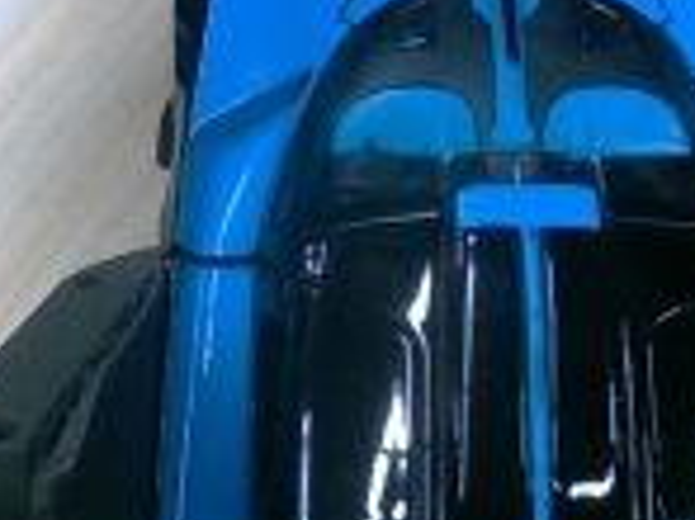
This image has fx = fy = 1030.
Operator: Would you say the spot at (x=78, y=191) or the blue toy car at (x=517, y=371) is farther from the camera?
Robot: the spot at (x=78, y=191)
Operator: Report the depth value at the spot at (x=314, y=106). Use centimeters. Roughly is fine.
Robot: approx. 9 cm
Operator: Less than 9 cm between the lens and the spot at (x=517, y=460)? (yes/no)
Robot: yes
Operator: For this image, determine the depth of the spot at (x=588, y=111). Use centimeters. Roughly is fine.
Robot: approx. 9 cm
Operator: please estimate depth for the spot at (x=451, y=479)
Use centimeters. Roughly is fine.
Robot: approx. 7 cm
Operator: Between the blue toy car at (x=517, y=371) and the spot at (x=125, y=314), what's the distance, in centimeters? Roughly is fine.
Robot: approx. 3 cm
